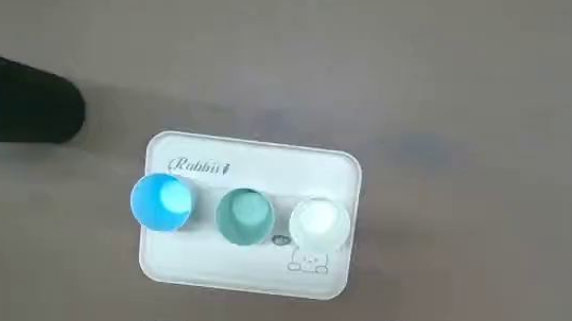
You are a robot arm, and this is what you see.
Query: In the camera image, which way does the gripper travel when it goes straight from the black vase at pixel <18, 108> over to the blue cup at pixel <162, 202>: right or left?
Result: Right
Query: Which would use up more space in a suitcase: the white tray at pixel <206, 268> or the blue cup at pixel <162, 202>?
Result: The white tray
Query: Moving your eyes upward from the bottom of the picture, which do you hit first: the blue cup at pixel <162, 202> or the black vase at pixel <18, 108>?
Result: The blue cup
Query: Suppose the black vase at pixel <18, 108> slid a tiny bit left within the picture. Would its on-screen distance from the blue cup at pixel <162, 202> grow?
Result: Yes
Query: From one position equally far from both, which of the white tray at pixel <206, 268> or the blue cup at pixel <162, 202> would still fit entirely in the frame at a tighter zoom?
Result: The blue cup
